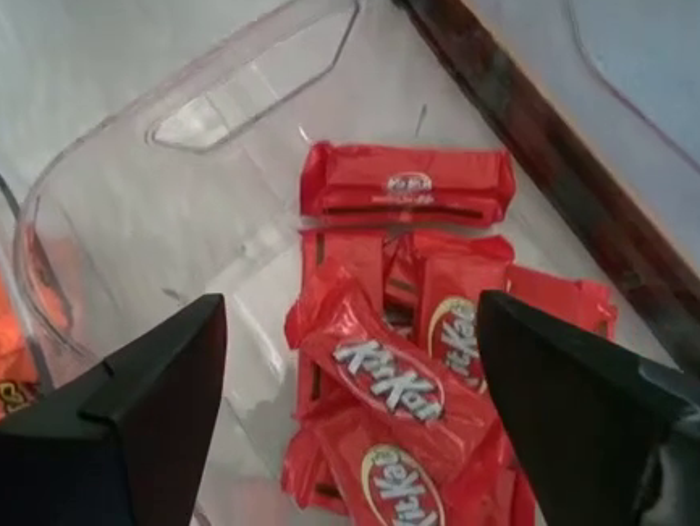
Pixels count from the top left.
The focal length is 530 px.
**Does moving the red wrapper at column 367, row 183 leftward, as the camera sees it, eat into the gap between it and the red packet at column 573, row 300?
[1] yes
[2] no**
[2] no

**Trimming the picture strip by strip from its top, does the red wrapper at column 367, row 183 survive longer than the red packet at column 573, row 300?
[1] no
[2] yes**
[1] no

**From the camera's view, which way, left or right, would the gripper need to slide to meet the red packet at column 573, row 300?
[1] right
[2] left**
[1] right

